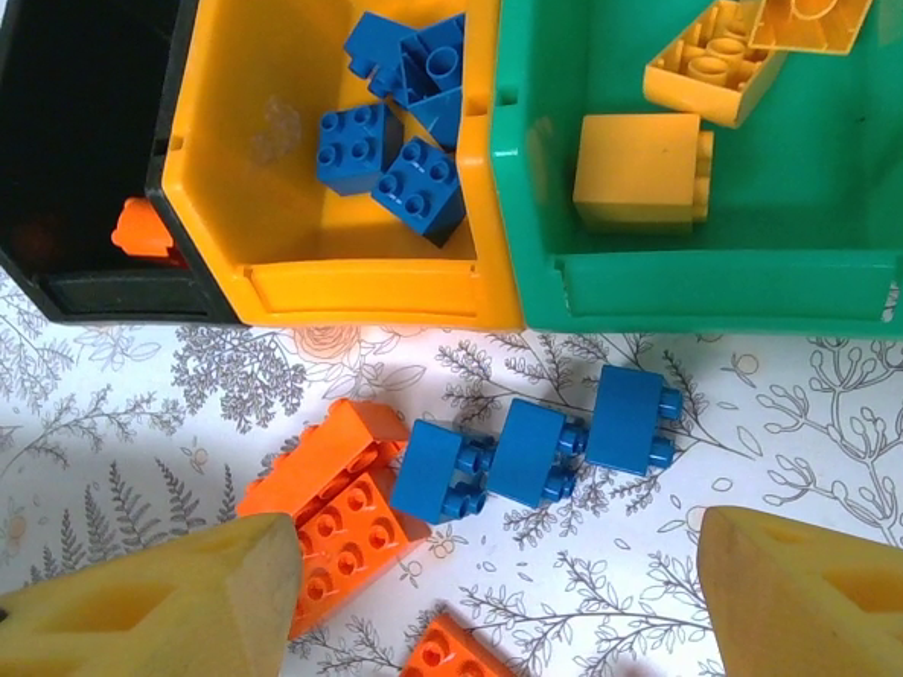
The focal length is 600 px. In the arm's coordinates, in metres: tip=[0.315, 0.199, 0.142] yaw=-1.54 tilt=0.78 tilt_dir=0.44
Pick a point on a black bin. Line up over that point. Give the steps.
Black bin: pixel (82, 114)
Going straight down, the gripper lands at: (627, 499)
Error right in the image ≈ -0.244 m
Error up in the image ≈ 0.184 m
Image right, in the arm's axes = (cos(yaw), sin(yaw)) = (cos(-1.54), sin(-1.54)) = (0.031, -1.000)
Image up, in the arm's axes = (-sin(yaw), cos(yaw)) = (1.000, 0.031)
Move = error right * image right + error up * image up = -0.244 * (0.031, -1.000) + 0.184 * (1.000, 0.031) = (0.176, 0.250) m
Target = tip + move = (0.315, 0.199) + (0.176, 0.250) = (0.491, 0.449) m
Length of the move = sqrt(0.176^2 + 0.250^2) = 0.306 m
Lined up before moving (within 0.02 m)? 0.306 >= 0.02, so no
